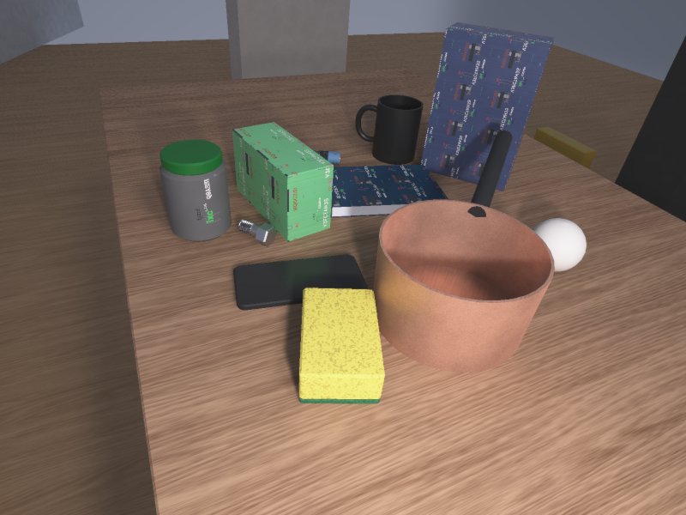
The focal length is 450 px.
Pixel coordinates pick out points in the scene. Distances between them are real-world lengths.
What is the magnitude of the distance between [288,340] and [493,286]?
0.253 m

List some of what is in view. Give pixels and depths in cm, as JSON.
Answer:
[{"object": "sponge", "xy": [339, 348], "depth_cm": 40.4}, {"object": "box", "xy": [482, 98], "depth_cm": 68.0}, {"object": "bolt", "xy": [260, 233], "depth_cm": 56.9}]

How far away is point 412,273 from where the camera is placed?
552 mm

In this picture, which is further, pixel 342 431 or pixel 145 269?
pixel 145 269

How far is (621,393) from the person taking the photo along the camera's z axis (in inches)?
17.10

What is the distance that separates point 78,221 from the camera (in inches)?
75.61

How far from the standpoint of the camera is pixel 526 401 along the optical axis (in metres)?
0.420

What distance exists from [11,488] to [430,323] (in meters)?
1.174

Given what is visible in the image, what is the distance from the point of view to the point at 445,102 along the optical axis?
0.708 m

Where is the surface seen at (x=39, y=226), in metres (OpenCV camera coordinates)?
(-1.255, -0.129, 1.878)

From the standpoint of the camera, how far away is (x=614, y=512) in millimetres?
345

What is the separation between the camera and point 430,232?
0.536m

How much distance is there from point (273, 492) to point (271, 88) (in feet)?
3.072

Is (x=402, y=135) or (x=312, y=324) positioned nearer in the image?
(x=312, y=324)

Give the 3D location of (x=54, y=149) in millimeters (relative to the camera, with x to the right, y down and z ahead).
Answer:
(-1538, -574, 2425)

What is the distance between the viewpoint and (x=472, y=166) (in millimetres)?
742

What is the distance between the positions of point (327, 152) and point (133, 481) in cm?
92.0

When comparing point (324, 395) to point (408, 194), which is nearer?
point (324, 395)
